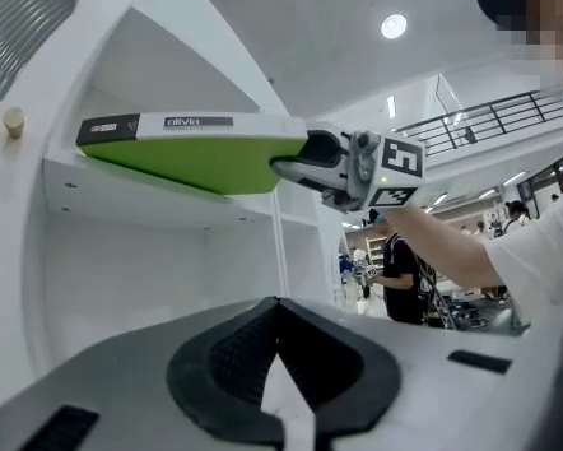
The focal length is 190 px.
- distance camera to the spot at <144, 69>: 284 mm
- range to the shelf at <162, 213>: 311 mm
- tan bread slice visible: no
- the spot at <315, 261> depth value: 665 mm
